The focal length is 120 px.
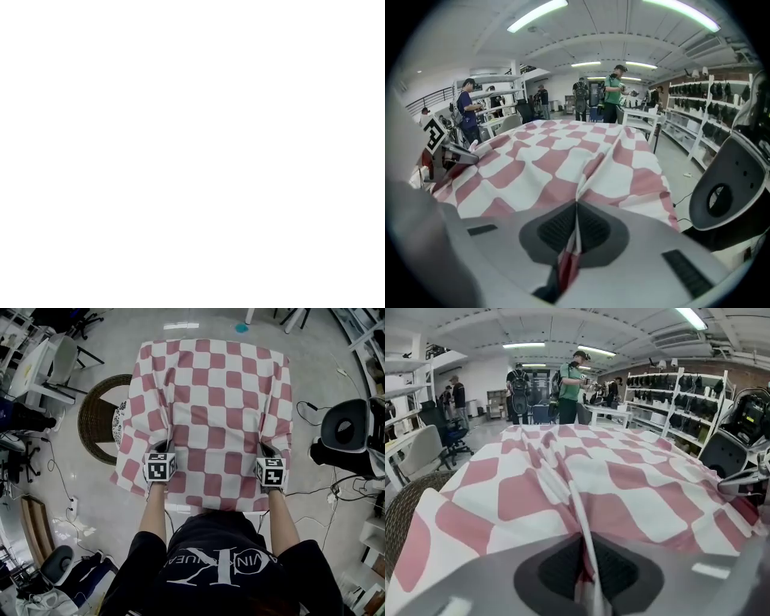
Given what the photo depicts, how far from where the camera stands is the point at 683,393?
5.733 ft

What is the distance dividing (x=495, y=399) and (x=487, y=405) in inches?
17.67

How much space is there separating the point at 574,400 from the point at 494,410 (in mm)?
4645

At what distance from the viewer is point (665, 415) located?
7.932 ft

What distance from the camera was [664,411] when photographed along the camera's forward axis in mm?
2423

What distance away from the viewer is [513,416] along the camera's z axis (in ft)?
8.239

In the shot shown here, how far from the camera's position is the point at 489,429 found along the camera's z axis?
3.263 metres

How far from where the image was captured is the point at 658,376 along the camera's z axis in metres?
2.240

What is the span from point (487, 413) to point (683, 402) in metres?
6.727

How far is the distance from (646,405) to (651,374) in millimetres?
821

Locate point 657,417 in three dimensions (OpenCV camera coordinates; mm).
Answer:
(1911, -1123, 2476)

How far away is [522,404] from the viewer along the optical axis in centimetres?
235.2

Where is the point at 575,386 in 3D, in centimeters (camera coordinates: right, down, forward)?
(-3.3, -119.7, 175.8)

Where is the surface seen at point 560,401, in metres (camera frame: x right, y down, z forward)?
(-0.277, -1.001, 1.870)

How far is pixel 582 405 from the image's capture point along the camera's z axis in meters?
1.663

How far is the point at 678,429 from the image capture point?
2013 millimetres

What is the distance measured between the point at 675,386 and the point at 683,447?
51.09 inches
